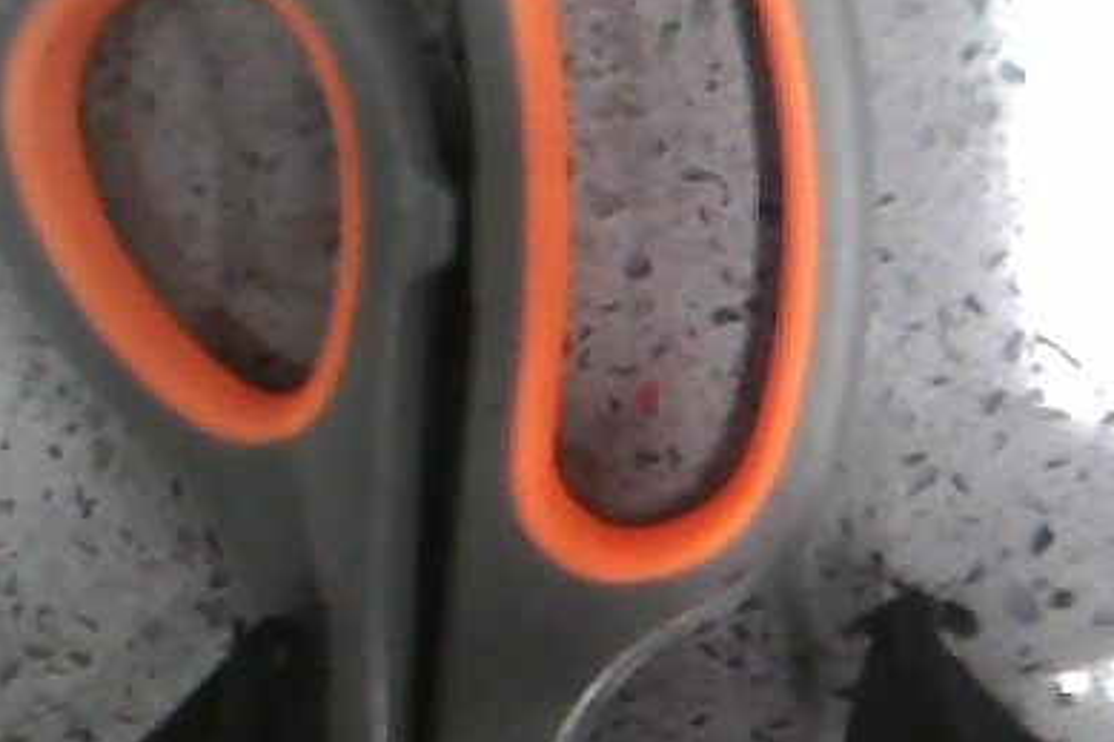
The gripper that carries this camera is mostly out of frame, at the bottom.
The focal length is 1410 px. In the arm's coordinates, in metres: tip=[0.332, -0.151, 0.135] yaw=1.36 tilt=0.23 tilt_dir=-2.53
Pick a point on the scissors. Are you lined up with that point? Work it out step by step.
Scissors: pixel (465, 608)
Spot straight below the gripper: (597, 691)
Gap right in the image ≈ -0.012 m
Gap up in the image ≈ 0.006 m
Image right, in the arm's axes = (cos(yaw), sin(yaw)) = (cos(1.36), sin(1.36)) = (0.209, 0.978)
Image up, in the arm's axes = (-sin(yaw), cos(yaw)) = (-0.978, 0.209)
Move = gap right × image right + gap up × image up = -0.012 × (0.209, 0.978) + 0.006 × (-0.978, 0.209) = (-0.008, -0.010) m
Goal = tip + move = (0.332, -0.151) + (-0.008, -0.010) = (0.324, -0.161) m
Distance to move = √((-0.008)² + (-0.010)²) = 0.013 m
Lined up (within 0.02 m)? 0.013 < 0.02, so yes
